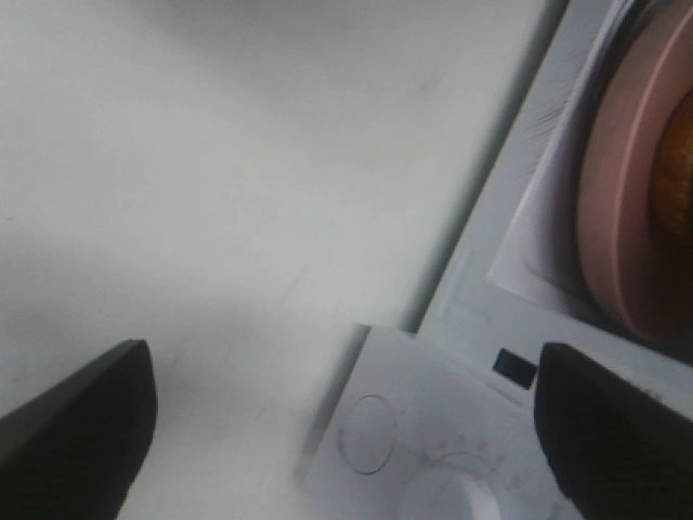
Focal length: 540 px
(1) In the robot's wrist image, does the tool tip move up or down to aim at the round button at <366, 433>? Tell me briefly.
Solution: It's down.
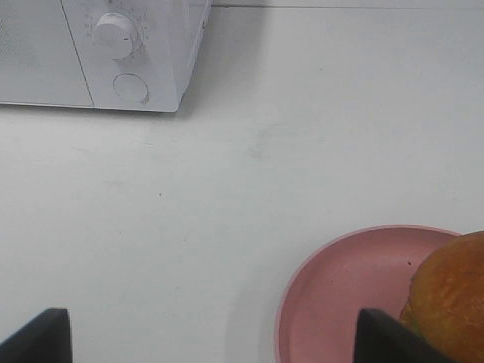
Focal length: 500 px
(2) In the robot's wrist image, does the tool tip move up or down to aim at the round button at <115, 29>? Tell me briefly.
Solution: It's up.
